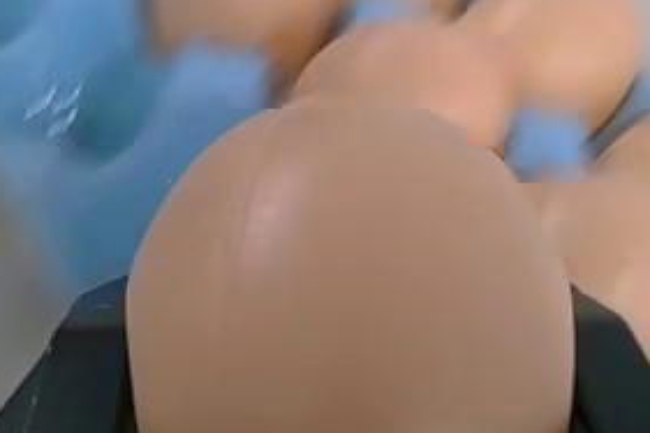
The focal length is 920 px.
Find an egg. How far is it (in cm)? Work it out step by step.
Pixel: (352, 329)
Edge pixels: (135, 399), (570, 399)
Span in pixels = 570 - 135 = 435 px
True span ~ 3.2 cm
Distance = focal length * true span / span in pixels = 920 * 3.2 / 435 = 6.8 cm
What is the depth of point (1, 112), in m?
0.200
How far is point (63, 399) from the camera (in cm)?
6.8
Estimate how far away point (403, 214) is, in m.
0.068
